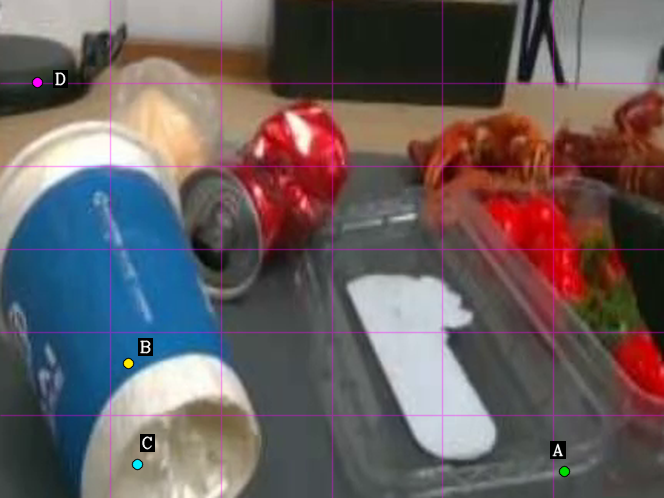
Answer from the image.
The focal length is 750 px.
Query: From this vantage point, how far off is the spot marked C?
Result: 23.1 centimetres
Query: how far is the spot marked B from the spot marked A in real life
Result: 16.0 centimetres
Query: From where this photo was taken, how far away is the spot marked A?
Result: 28.8 centimetres
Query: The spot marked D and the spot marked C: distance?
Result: 47.1 centimetres
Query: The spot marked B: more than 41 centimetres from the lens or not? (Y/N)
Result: N
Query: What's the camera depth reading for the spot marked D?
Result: 62.7 centimetres
